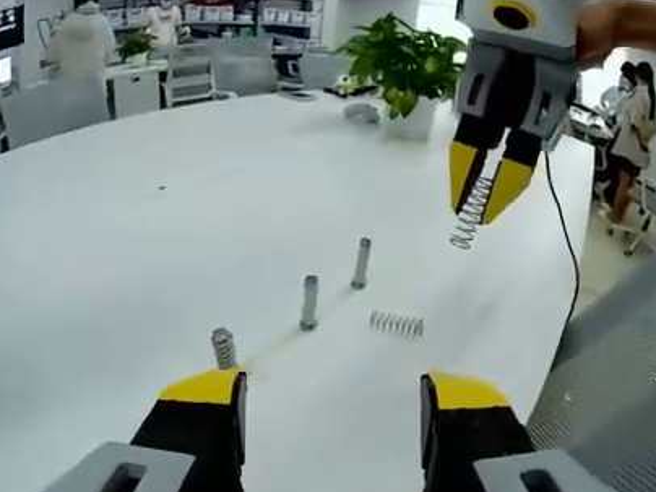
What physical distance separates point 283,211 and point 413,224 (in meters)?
0.192

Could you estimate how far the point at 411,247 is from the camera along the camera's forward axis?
0.445 metres

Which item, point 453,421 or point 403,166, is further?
point 403,166

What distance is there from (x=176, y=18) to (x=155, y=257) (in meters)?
4.686

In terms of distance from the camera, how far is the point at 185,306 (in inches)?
12.65

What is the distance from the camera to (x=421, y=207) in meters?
0.550

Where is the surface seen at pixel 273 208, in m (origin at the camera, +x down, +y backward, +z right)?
(-0.054, -0.499, -0.080)

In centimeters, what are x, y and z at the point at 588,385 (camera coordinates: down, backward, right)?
(14.7, -24.8, 25.6)

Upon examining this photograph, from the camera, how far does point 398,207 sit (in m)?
0.543

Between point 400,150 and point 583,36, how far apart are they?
632mm

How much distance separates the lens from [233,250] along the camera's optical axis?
40.7cm

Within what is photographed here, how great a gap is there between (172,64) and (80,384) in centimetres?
305.8

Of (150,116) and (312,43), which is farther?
(312,43)

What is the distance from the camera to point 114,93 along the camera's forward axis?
2.241 metres

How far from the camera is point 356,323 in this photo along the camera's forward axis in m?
0.327

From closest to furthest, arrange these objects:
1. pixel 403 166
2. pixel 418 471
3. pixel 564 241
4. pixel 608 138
pixel 418 471
pixel 564 241
pixel 403 166
pixel 608 138

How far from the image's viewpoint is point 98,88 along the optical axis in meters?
1.035

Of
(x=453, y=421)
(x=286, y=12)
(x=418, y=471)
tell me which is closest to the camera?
(x=453, y=421)

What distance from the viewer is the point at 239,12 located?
350.0cm

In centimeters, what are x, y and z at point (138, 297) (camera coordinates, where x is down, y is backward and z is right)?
(5.8, -32.0, -19.9)

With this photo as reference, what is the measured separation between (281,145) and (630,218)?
3.460 m

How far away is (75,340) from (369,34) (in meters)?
0.937

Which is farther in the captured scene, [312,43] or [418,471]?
[312,43]
